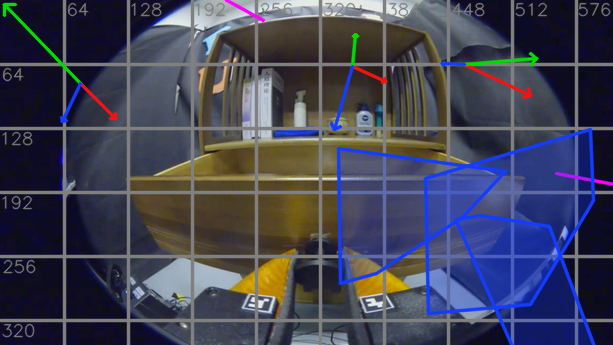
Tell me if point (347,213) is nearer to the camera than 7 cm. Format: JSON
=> {"value": false}
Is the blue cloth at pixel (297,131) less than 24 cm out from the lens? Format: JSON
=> {"value": false}
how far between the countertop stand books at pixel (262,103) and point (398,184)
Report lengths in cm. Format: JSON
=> {"value_cm": 48.3}
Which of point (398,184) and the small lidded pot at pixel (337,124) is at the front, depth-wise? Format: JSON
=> {"value": "point (398,184)"}
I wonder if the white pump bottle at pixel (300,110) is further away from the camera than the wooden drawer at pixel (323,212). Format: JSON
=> {"value": true}
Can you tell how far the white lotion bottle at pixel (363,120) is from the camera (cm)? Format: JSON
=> {"value_cm": 57.3}
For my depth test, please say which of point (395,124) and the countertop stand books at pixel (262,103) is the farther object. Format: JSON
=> {"value": "point (395,124)"}
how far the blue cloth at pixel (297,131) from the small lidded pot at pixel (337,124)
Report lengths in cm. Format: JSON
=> {"value_cm": 14.2}
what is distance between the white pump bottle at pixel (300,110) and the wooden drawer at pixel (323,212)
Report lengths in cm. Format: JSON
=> {"value_cm": 53.8}
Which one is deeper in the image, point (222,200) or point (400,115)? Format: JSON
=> {"value": "point (400,115)"}
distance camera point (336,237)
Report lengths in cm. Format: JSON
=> {"value_cm": 13.3}
